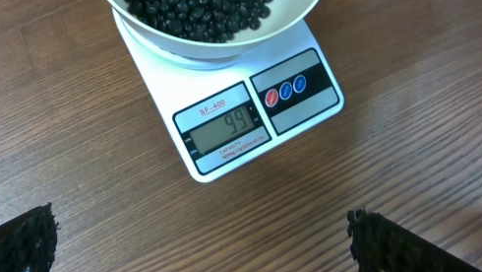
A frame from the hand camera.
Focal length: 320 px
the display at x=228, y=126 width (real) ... 2 cm
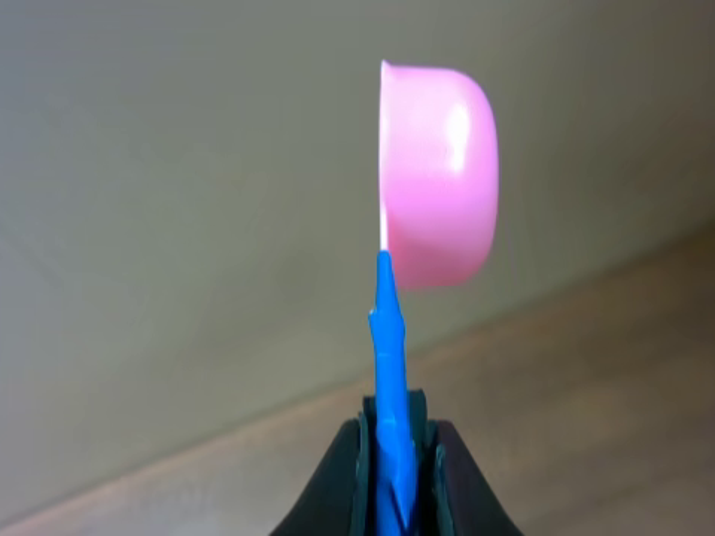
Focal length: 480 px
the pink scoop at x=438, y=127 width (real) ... 4 cm
